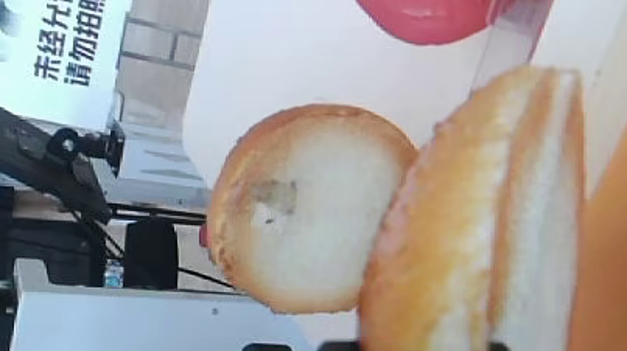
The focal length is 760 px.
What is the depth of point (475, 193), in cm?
10.9
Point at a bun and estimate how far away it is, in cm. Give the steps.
Location: (308, 182)
Opposite edges: (262, 301), (341, 105)
Span in the image = √((341 − 262)² + (301 − 105)²) = 211 px
Physical span ≈ 8.9 cm
Distance from the camera = focal length × physical span ÷ span in the image = 760 × 8.9 ÷ 211 = 32.1 cm
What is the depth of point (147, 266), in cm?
268.8
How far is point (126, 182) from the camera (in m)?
1.263
